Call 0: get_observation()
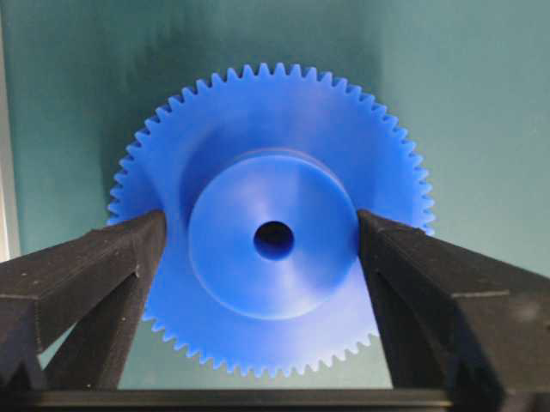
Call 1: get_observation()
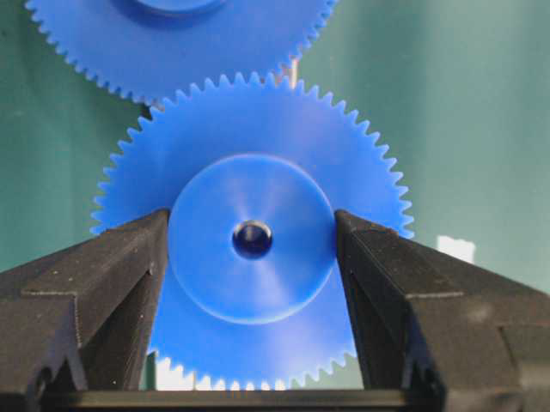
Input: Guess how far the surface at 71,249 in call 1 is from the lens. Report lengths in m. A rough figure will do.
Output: 0.11 m
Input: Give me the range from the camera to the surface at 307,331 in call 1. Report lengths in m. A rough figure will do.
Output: 0.16 m
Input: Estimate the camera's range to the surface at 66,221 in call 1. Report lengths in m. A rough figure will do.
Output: 0.24 m
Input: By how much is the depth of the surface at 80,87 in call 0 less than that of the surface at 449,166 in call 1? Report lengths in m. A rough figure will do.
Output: 0.06 m
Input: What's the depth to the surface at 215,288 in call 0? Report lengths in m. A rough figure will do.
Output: 0.16 m
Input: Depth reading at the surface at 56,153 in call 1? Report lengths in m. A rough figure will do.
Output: 0.24 m
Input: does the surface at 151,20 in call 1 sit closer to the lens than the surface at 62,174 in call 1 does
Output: yep
